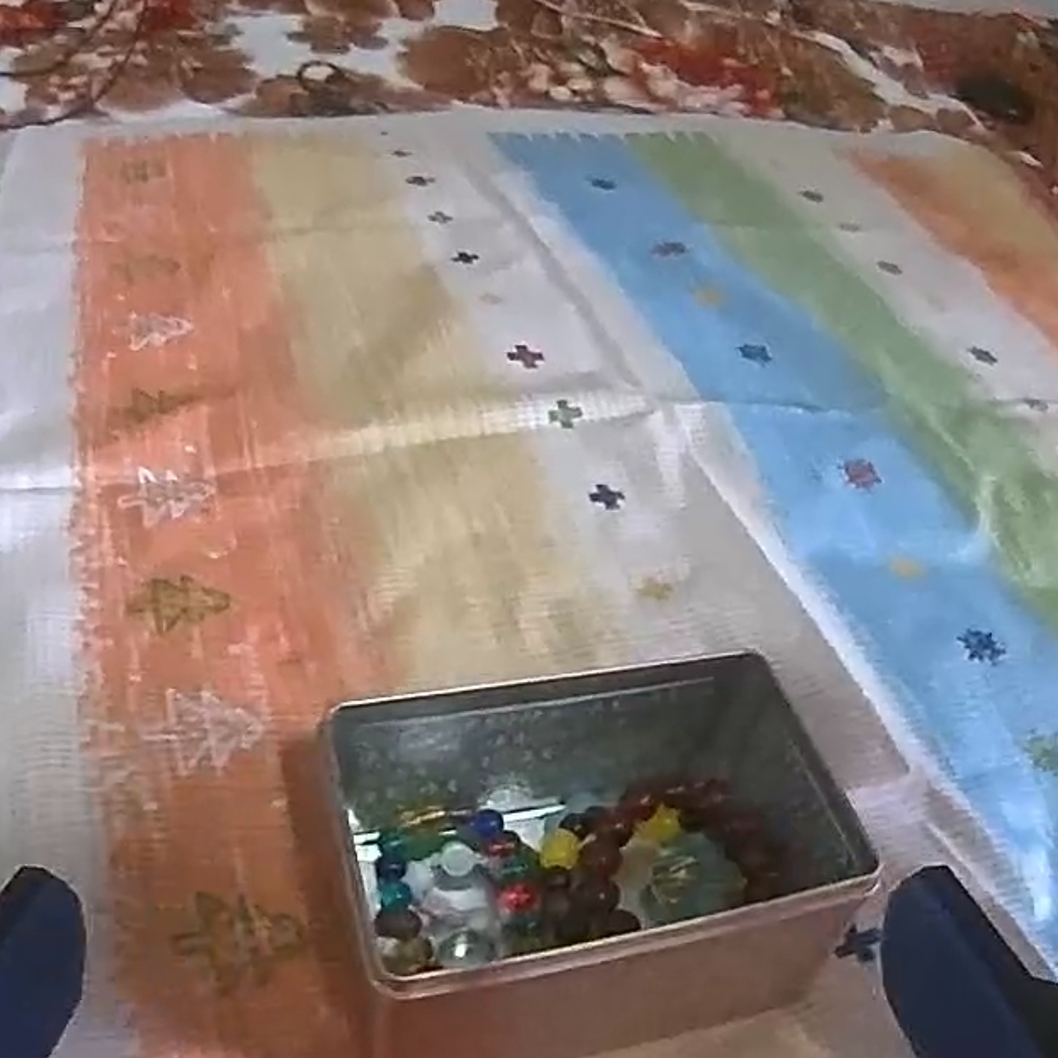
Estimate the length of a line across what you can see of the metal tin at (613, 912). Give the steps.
True size ≈ 11.0 cm
Opposite edges: (577, 676), (634, 1042)
Size in the image = √((634 − 577)² + (1042 − 676)²) = 370 px
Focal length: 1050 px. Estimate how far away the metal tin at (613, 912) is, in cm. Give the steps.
Distance = focal length × true size / size in the image = 1050 × 11.0 / 370 = 31.2 cm
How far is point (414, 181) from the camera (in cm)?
68.9
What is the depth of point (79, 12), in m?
0.85
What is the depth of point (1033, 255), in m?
0.78
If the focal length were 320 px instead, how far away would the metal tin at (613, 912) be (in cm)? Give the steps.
Distance = focal length × true size / size in the image = 320 × 11.0 / 370 = 9.5 cm
